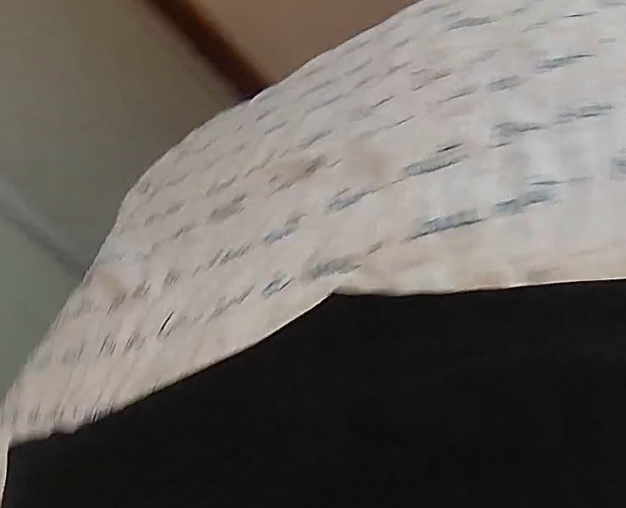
Q: Depth estimate for the spot at <462, 444>, please. (Unit: inches)
A: 7.6
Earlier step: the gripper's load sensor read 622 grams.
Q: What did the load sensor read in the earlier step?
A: The load sensor read 622 grams.
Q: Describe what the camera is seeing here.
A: A large pale, cloth-like surface with rows of short bluish-grey and brownish dashes crosses the middle of the view. Below it is a big black area with almost no visible detail. Behind it, at the upper left, are plain greyish and brownish surfaces with a dark brown strip between them.
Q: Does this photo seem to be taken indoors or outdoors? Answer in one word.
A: Indoors
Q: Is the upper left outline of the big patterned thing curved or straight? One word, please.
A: Curved
